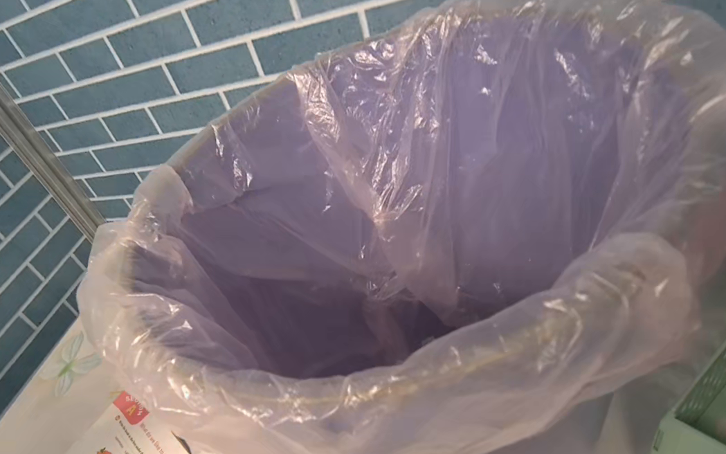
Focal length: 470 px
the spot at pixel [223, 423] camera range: 13.8 cm
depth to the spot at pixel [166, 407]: 14.8 cm
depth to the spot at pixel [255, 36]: 50.2 cm
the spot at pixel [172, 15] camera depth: 51.3 cm
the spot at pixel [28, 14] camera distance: 56.4 cm
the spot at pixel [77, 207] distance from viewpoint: 75.2 cm
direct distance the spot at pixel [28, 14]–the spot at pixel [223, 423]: 62.9 cm
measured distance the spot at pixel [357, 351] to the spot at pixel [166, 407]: 26.3 cm
